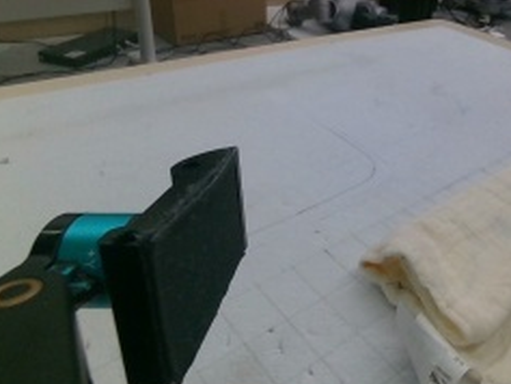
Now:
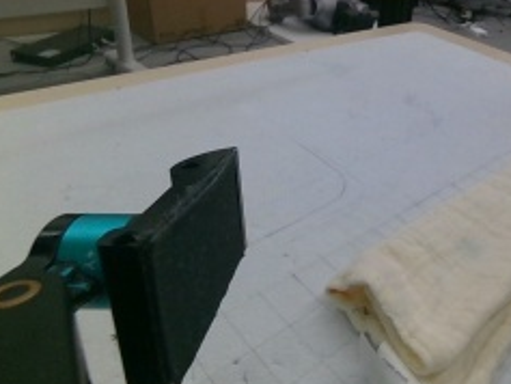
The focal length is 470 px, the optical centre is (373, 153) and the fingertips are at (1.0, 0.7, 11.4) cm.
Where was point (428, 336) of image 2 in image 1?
[465, 309]
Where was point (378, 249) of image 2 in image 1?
[412, 225]
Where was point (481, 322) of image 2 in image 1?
out of view
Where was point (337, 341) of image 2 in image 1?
[372, 314]
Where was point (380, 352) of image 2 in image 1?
[418, 322]
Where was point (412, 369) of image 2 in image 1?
[451, 341]
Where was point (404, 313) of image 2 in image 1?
[441, 285]
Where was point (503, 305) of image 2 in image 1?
out of view
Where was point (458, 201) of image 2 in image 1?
[490, 183]
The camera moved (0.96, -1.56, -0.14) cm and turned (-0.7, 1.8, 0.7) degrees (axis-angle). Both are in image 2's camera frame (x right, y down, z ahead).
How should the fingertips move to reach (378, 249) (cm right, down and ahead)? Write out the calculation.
Match in image 1: (412, 225)
Lens distortion: small
With the camera's turn undone = (412, 225) rotated by (0.7, -1.8, -0.7) degrees = (398, 219)
Disparity in y = 219 − 249 = -30 px
Pixels from centre = 219 − 153 = 66 px
Depth = (focal length × move down − pixels from centre × move ahead) ÷ disparity = (470 × (-1.56) − 66 × (-0.14)) ÷ (-30) = (-733.2 − (-9.24)) ÷ (-30) = -723.96 ÷ (-30) = 24.1 cm
Right of the camera = (x − centre x) × depth ÷ focal length = (378 − 373) × 24.1 ÷ 470 = 0.3 cm
Down from the camera = (y − centre y) × depth ÷ focal length = (249 − 153) × 24.1 ÷ 470 = 4.9 cm
From the fingertips = (right, down, depth) − fingertips = (0.3, 4.9, 24.1) − (1.0, 0.7, 11.4) = (-0.7, 4.2, 12.7) cm
Between the fingers? no
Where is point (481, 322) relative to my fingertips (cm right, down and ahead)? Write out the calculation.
Match in image 1: out of view, so can't triangulate
Estimated depth ≈ 20.6 cm
Right of the camera = (x − centre x) × depth ÷ focal length = (481 − 373) × 20.6 ÷ 470 = 4.7 cm
Down from the camera = (y − centre y) × depth ÷ focal length = (322 − 153) × 20.6 ÷ 470 = 7.4 cm
From the fingertips = (right, down, depth) − fingertips = (4.7, 7.4, 20.6) − (1.0, 0.7, 11.4) = (3.7, 6.7, 9.2) cm
Between the fingers? no
